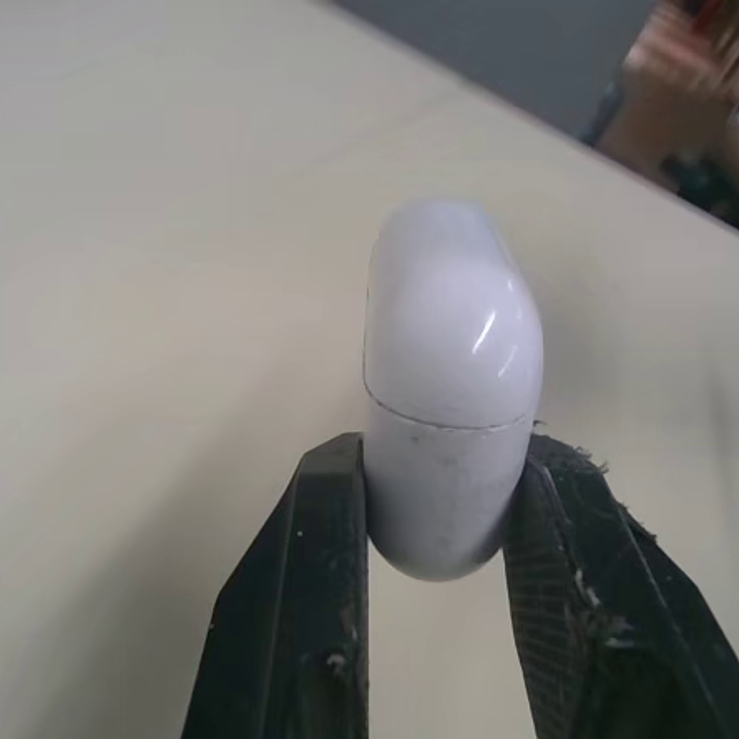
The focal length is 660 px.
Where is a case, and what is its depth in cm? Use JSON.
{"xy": [449, 407], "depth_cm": 7.1}
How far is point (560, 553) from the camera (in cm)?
6.6
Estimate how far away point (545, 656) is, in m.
0.069
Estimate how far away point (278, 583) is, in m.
0.065
